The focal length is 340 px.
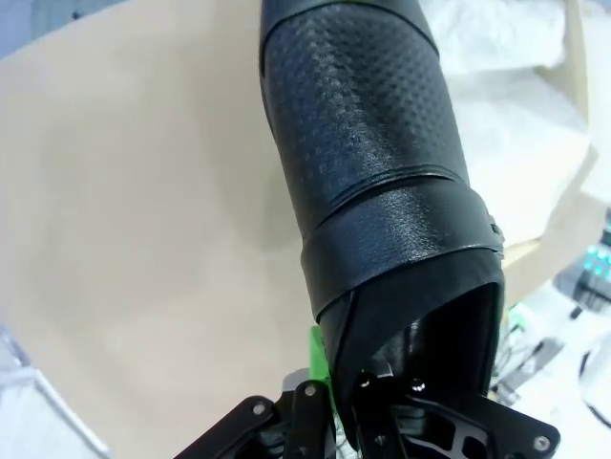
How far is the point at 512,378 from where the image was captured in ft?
3.307

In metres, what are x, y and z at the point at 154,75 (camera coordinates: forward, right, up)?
(0.269, -0.146, 0.160)

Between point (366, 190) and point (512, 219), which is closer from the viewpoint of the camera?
point (366, 190)

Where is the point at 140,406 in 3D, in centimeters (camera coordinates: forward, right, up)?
(41.6, -24.5, -22.6)

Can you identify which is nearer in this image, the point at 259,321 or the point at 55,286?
the point at 55,286

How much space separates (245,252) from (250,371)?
0.179 metres

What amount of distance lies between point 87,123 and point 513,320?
3.297 ft

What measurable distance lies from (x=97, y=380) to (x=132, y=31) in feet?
1.368

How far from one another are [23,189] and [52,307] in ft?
0.465

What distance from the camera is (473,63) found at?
0.920ft

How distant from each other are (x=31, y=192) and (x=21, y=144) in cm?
5.1

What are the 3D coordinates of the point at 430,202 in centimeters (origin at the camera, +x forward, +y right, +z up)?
(9.2, 3.3, 1.3)

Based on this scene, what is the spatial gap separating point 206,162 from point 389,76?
0.259 m

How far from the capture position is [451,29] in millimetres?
262

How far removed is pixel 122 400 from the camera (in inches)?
15.85

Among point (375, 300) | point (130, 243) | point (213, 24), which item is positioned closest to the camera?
point (375, 300)

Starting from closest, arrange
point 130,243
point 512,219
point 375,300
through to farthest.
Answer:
point 375,300 → point 130,243 → point 512,219

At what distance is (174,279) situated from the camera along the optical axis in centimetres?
36.0

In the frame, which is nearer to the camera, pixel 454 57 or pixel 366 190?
pixel 366 190

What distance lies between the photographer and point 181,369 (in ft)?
1.353

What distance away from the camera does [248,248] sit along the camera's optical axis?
374 millimetres

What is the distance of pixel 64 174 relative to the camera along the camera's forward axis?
0.274m

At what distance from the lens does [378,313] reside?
0.091 m
